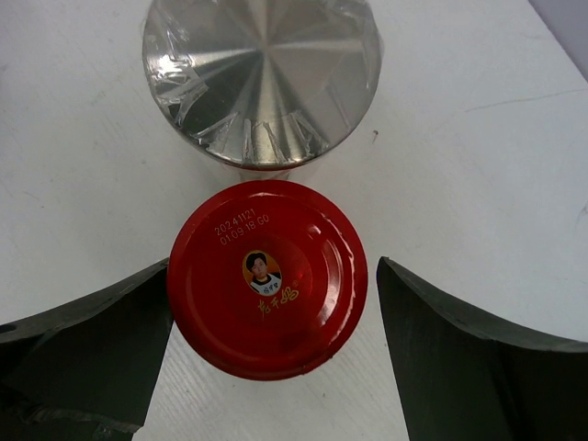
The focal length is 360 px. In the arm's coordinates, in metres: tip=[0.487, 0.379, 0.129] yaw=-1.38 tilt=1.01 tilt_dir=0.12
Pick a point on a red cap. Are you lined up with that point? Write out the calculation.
Red cap: at (268, 270)
Where the gripper would land if it went straight down: (279, 266)
Error right in the picture ≈ -0.005 m
Error up in the picture ≈ -0.002 m
Picture right, in the arm's axes = (cos(yaw), sin(yaw)) = (cos(-1.38), sin(-1.38)) = (0.190, -0.982)
Picture up, in the arm's axes = (-sin(yaw), cos(yaw)) = (0.982, 0.190)
Move = error right × picture right + error up × picture up = -0.005 × (0.190, -0.982) + (-0.002) × (0.982, 0.190) = (-0.003, 0.005) m
Target = tip + move = (0.487, 0.379) + (-0.003, 0.005) = (0.484, 0.384) m
Length of the move = √((-0.003)² + 0.005²) = 0.006 m
Lined up (within 0.02 m)? 0.006 < 0.02, so yes
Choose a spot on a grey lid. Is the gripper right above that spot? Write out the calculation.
Grey lid: at (266, 83)
Where the gripper would land if it went straight down: (279, 266)
Error right in the picture ≈ -0.008 m
Error up in the picture ≈ 0.050 m
Picture right, in the arm's axes = (cos(yaw), sin(yaw)) = (cos(-1.38), sin(-1.38)) = (0.190, -0.982)
Picture up, in the arm's axes = (-sin(yaw), cos(yaw)) = (0.982, 0.190)
Move = error right × picture right + error up × picture up = -0.008 × (0.190, -0.982) + 0.050 × (0.982, 0.190) = (0.048, 0.017) m
Target = tip + move = (0.487, 0.379) + (0.048, 0.017) = (0.535, 0.396) m
Length of the move = √(0.048² + 0.017²) = 0.051 m
Lined up (within 0.02 m)? 0.051 ≥ 0.02, so no
